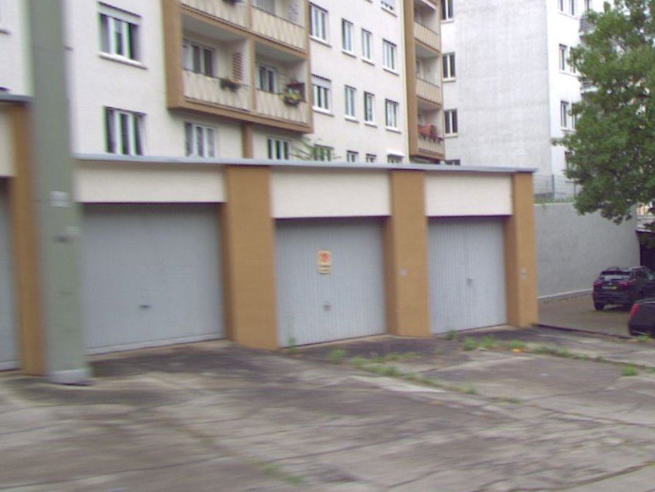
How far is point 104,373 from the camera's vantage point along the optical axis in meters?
9.13

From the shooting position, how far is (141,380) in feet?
28.6

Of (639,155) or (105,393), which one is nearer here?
(105,393)

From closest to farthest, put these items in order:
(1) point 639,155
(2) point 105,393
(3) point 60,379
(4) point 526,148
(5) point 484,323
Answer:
(2) point 105,393, (3) point 60,379, (5) point 484,323, (1) point 639,155, (4) point 526,148

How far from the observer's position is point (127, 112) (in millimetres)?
22590

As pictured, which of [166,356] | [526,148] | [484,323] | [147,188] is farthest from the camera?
[526,148]

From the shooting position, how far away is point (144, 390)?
812cm

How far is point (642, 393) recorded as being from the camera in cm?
792

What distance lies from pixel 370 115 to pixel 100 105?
16095mm

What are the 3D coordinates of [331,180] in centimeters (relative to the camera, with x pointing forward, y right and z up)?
(1336, 10, 109)

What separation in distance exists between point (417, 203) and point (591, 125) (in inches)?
397

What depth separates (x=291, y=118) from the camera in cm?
2855

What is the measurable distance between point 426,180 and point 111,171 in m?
5.72

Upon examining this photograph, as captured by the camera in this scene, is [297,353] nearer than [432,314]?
Yes

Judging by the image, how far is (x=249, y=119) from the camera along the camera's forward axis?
26.7 metres

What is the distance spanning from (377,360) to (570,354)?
298cm

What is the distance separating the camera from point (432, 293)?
14802mm

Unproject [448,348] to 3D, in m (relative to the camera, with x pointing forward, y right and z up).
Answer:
(11.72, 1.90, -1.55)

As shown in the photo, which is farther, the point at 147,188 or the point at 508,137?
the point at 508,137

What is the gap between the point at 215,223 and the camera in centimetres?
1257

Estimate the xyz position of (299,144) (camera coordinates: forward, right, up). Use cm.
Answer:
(2979, -98, 371)

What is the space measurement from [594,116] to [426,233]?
1208cm

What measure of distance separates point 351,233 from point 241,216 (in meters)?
2.36
